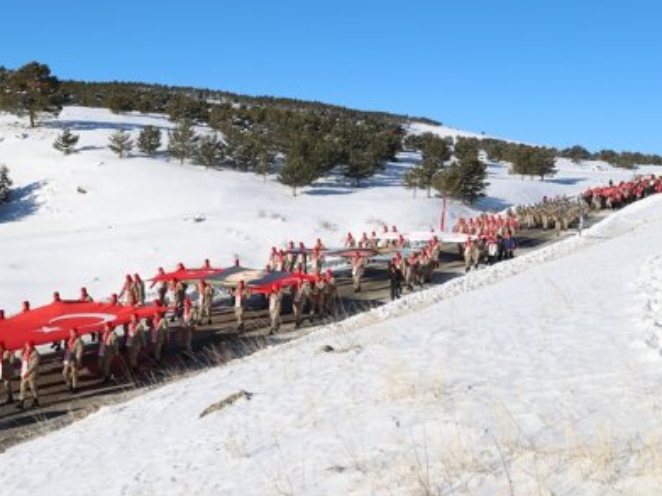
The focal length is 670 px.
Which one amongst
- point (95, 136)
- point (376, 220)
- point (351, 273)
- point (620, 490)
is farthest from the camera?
point (95, 136)

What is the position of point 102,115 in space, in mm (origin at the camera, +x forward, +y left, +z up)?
(77517, 25421, 14645)

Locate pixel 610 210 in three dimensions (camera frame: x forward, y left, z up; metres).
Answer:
(53.22, -22.58, 2.97)

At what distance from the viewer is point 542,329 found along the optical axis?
418 inches

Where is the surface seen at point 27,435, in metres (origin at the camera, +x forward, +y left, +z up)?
(12.65, 5.64, -3.53)

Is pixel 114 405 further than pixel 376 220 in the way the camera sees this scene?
No

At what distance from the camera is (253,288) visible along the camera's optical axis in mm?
21706

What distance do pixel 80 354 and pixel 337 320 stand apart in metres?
7.79

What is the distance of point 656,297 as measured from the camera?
40.7 feet

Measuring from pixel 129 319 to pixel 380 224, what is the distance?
1144 inches

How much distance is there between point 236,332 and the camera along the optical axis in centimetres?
2093

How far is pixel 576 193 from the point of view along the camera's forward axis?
67.3 m

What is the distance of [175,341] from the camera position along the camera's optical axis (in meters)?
20.1

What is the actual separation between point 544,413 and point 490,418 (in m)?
0.54

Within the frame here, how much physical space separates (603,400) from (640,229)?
2853cm

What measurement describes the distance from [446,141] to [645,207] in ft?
78.4

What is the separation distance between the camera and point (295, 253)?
97.0ft

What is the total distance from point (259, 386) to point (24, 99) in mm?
62010

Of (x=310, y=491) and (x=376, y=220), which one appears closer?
(x=310, y=491)

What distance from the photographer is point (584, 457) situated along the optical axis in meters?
5.00

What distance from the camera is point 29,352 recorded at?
49.2ft

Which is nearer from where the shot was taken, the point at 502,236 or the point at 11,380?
the point at 11,380

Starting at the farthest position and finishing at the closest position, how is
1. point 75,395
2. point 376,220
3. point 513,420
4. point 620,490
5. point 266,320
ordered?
point 376,220, point 266,320, point 75,395, point 513,420, point 620,490
